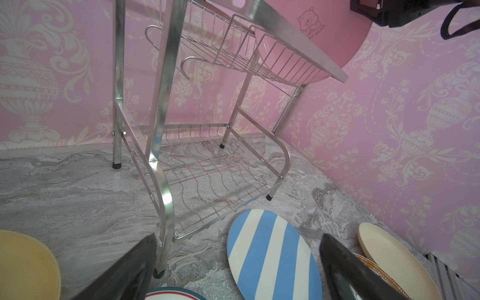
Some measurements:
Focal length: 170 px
Projected onto the approach axis, the distance from the fingertips to the striped plate near column 274, row 269 comes to 5 inches.
Right now, the pink plate near column 337, row 29 is 15 inches from the gripper tips.
Centering the tool tip on the striped plate near column 274, row 269 calls for a sideways translation of 3 inches right.
